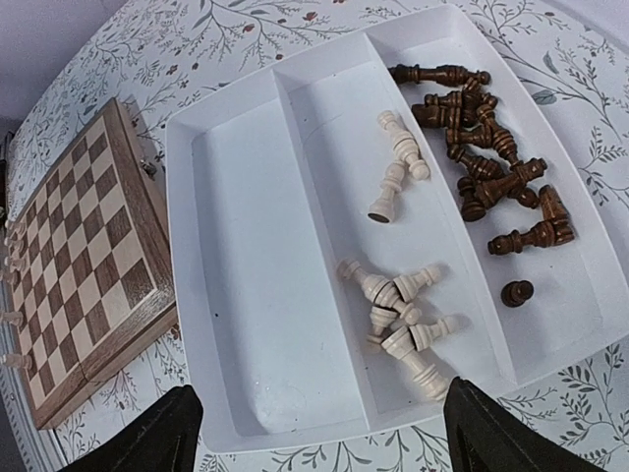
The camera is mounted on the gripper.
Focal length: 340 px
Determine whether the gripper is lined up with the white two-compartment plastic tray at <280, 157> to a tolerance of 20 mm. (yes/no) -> no
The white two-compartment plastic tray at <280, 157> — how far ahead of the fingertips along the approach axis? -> 194 mm
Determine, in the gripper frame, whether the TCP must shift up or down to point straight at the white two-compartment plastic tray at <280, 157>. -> up
